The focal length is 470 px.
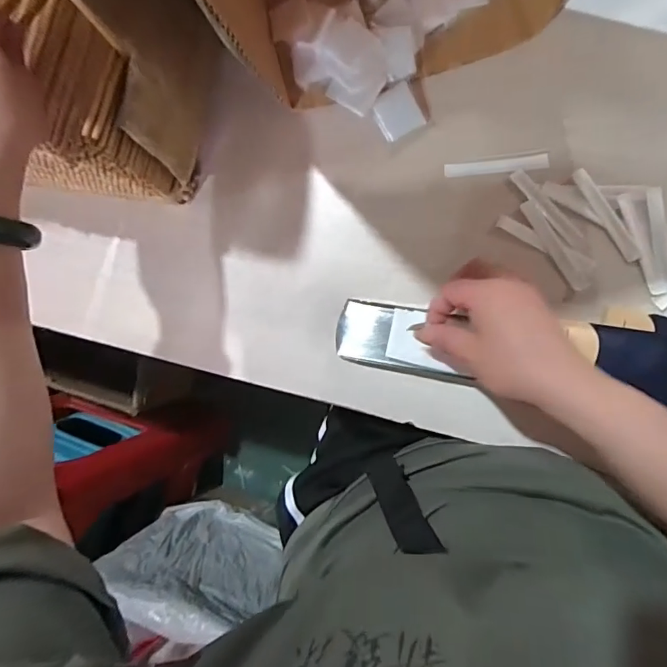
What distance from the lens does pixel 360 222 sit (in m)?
0.438

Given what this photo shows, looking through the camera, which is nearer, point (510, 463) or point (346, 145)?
point (510, 463)

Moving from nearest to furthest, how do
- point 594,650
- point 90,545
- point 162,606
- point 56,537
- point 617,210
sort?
point 594,650 < point 56,537 < point 617,210 < point 162,606 < point 90,545

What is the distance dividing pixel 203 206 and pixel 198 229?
0.024 metres

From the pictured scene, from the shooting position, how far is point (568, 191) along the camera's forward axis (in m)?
0.390

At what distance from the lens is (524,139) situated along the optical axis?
0.405 meters

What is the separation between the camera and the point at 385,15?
0.417m

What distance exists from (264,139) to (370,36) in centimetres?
13.4

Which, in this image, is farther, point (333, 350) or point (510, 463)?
point (333, 350)

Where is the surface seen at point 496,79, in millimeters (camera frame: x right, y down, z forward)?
(150, -235, 406)

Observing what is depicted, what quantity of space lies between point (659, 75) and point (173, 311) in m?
0.496

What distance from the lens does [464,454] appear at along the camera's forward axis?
40.7 centimetres

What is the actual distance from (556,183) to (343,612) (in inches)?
14.31

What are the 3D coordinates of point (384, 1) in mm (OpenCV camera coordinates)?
(48, -313, 417)

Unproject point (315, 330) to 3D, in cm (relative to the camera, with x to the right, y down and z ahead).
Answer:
(-1.5, -0.6, 44.3)

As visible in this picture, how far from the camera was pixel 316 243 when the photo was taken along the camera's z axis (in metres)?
0.447

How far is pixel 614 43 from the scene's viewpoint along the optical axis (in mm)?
384

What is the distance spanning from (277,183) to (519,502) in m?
0.350

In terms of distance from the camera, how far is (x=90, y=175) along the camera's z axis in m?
0.406

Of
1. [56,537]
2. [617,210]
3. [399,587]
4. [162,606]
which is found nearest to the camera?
[399,587]

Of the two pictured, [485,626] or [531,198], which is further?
[531,198]

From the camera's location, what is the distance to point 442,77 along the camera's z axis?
417 mm

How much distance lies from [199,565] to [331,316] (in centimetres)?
53.8
